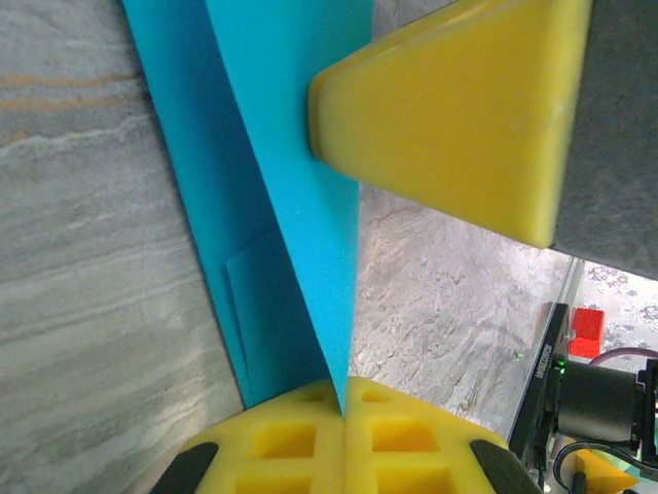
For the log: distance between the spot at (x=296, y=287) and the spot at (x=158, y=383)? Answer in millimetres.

The distance is about 31 millimetres.

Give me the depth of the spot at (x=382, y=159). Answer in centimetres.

6 centimetres or so.

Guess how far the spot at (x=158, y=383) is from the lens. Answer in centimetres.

7 centimetres or so.

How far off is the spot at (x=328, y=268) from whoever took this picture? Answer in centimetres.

The spot at (x=328, y=268) sits about 9 centimetres away.

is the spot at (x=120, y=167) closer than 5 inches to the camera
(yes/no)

Yes

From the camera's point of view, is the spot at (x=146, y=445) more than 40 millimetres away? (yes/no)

Yes

